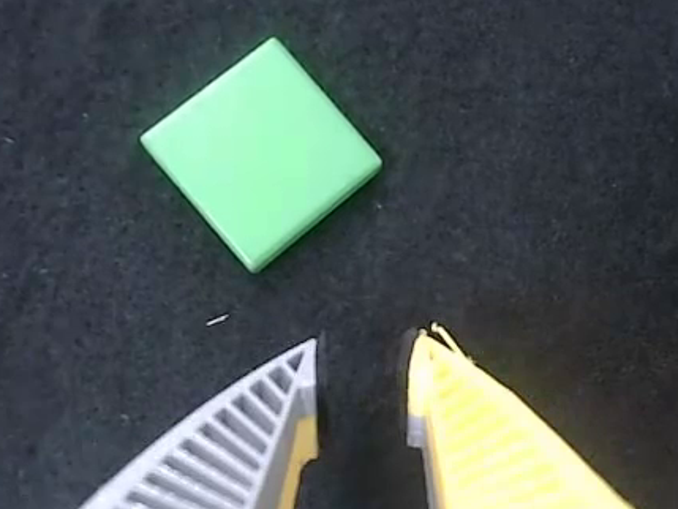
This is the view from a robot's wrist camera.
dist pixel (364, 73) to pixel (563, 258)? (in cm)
Around 5.7 centimetres.
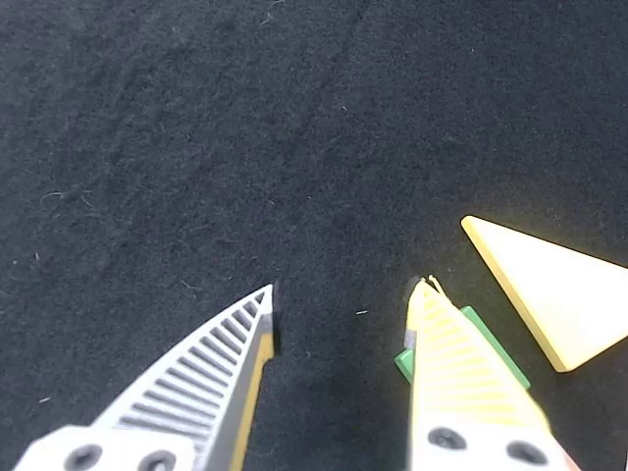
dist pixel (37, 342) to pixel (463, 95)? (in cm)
Around 20.4 centimetres.
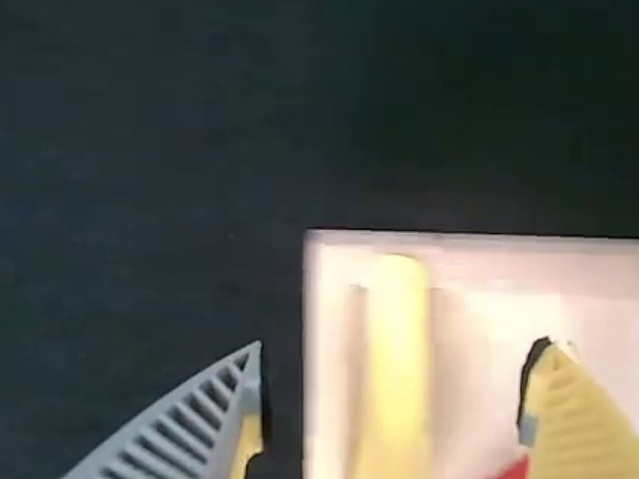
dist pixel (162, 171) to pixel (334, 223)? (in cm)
Around 3.8 centimetres.
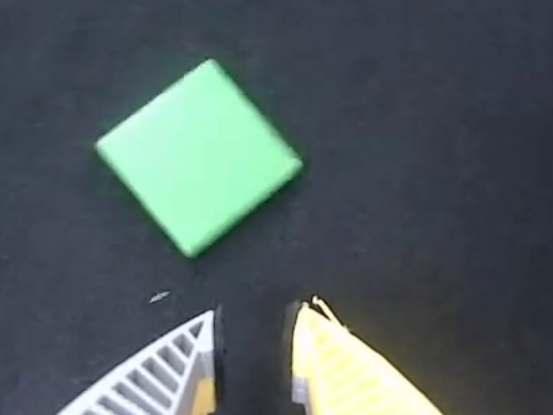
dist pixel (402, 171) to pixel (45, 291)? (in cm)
Around 9.0 centimetres.
